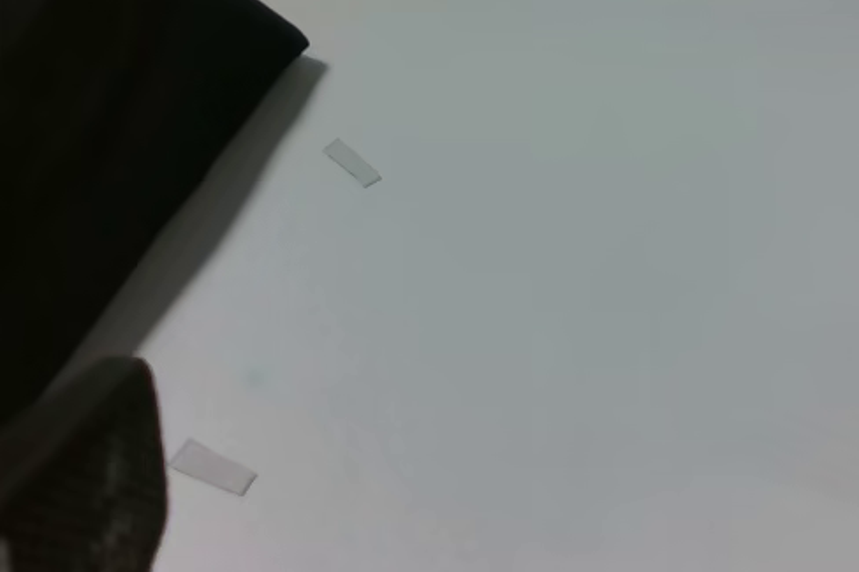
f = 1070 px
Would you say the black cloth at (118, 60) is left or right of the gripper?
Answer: left
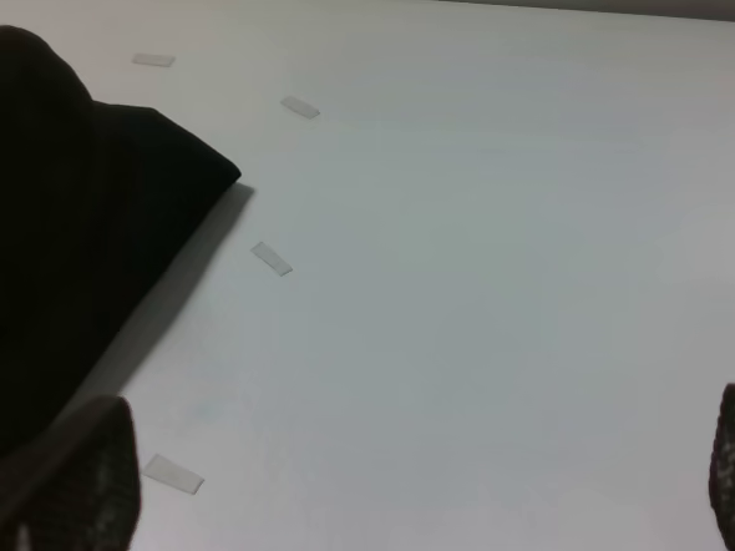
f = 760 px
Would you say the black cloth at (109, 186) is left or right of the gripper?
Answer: left
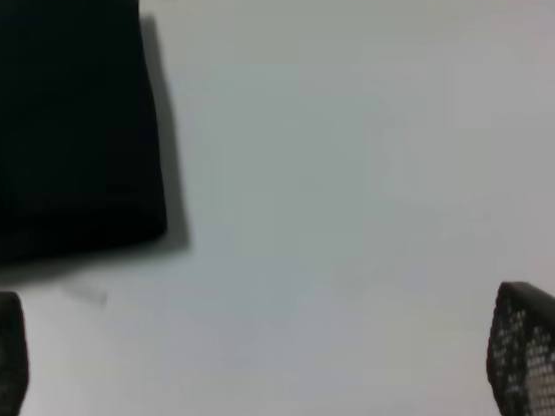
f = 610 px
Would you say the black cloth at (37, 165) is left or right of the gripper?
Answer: left
